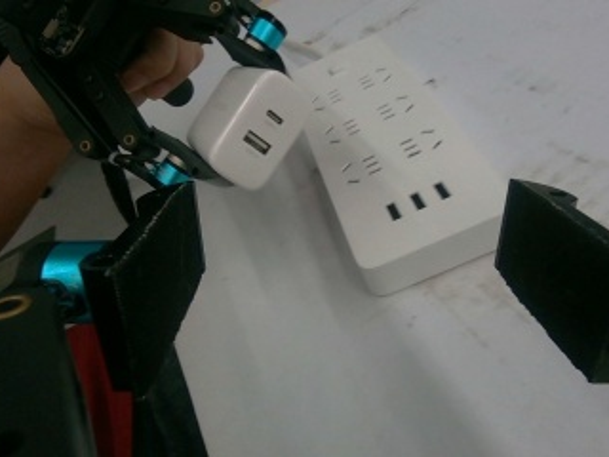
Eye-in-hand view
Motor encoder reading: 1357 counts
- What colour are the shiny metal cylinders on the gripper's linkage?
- Bright blue
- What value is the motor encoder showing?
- 1357 counts
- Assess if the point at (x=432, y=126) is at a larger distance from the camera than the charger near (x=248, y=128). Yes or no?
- yes
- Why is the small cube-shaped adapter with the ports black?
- The small cube-shaped adapter is actually white, not black.
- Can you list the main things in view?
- Power strip, plug adapter, grippers, a hand, table
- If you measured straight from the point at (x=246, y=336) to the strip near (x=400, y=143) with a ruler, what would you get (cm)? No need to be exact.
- 15 centimetres
